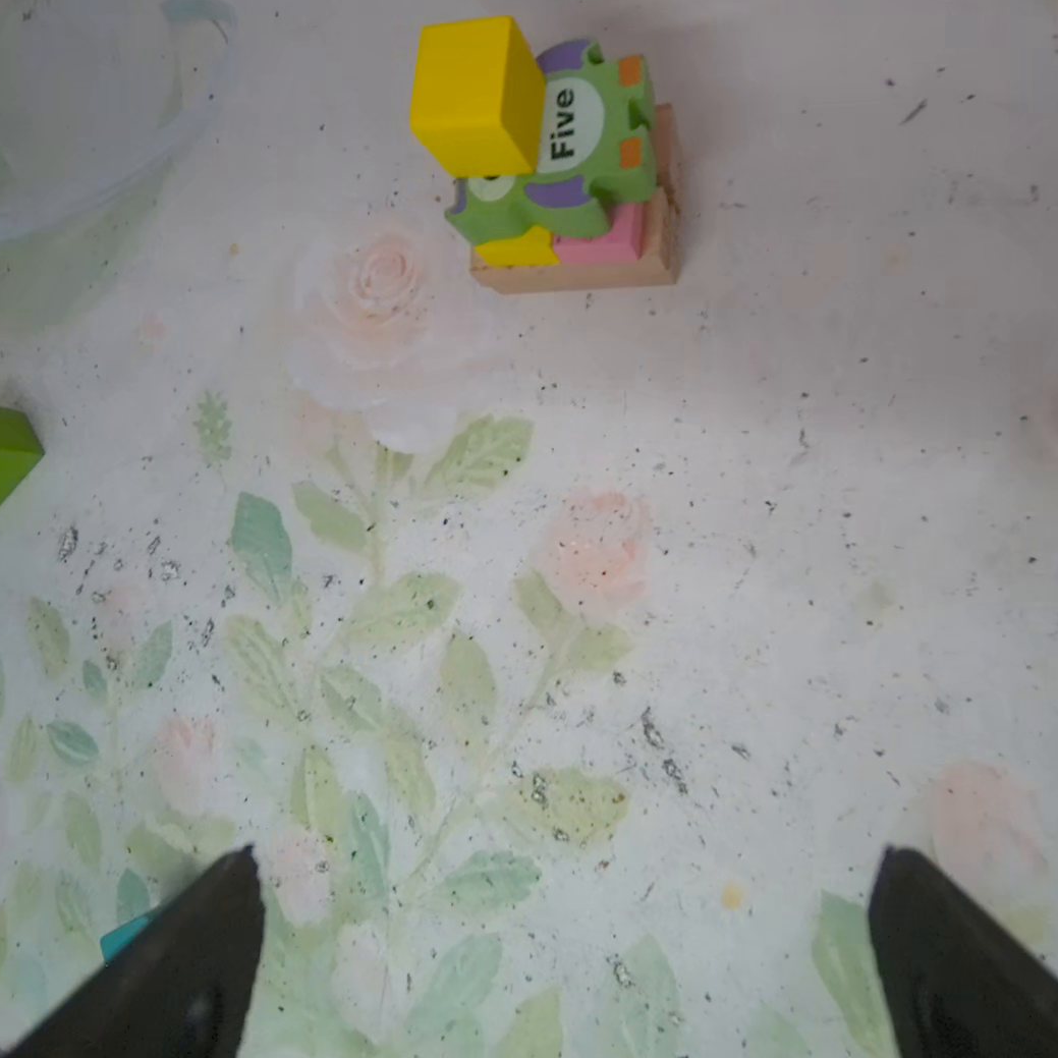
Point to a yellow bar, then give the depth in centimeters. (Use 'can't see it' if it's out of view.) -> (516, 251), 24.5 centimeters
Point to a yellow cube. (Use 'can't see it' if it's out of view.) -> (476, 93)
